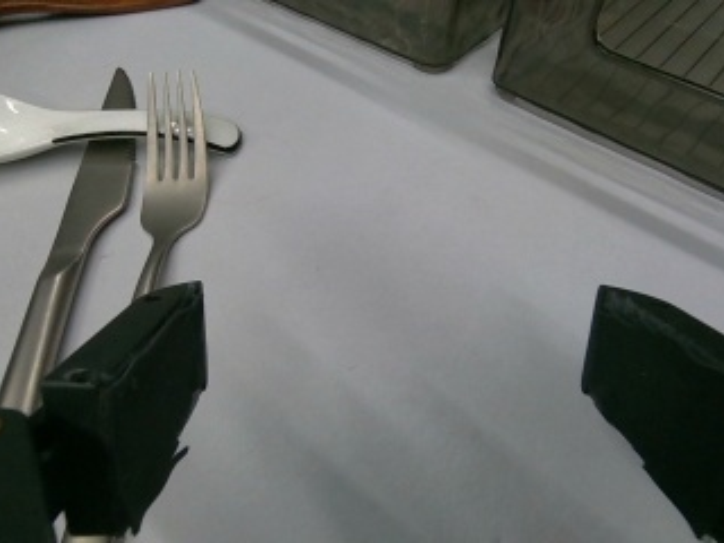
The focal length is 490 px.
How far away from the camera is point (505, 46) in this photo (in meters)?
0.19

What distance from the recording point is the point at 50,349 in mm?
136

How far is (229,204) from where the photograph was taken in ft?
0.57

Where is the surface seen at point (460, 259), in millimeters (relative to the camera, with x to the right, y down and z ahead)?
(31, -4, 157)

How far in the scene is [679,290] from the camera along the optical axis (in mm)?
148

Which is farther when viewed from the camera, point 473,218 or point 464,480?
point 473,218

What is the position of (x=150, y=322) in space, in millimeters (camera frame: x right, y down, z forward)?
(-32, 8, 73)

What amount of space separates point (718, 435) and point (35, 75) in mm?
283

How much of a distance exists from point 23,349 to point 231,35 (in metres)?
0.18

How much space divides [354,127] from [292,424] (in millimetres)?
120

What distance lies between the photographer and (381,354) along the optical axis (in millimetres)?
138

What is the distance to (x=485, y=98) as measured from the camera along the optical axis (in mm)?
205

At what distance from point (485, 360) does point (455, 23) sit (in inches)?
5.71

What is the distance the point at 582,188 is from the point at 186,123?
147 millimetres

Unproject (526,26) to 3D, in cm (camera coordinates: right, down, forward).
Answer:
(5.9, -8.9, 17.9)

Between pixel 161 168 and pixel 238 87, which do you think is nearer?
pixel 161 168

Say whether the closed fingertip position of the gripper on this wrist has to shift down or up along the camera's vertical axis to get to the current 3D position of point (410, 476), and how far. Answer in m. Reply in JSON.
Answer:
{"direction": "down", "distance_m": 0.043}

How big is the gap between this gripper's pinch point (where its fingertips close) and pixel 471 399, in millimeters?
39

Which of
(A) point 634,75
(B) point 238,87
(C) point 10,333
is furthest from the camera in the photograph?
(B) point 238,87

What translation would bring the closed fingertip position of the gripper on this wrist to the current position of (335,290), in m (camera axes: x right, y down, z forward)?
(-0.013, -0.001, 0.038)

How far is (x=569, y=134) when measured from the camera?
0.19m

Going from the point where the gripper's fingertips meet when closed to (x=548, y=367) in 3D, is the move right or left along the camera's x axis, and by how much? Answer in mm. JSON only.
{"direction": "right", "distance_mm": 45}

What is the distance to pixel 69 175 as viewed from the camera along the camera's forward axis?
0.18 meters

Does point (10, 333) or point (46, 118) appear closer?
point (10, 333)

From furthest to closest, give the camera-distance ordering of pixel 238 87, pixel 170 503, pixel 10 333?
pixel 238 87, pixel 10 333, pixel 170 503

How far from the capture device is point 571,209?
0.17 metres

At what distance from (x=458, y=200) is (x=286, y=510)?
0.11 metres
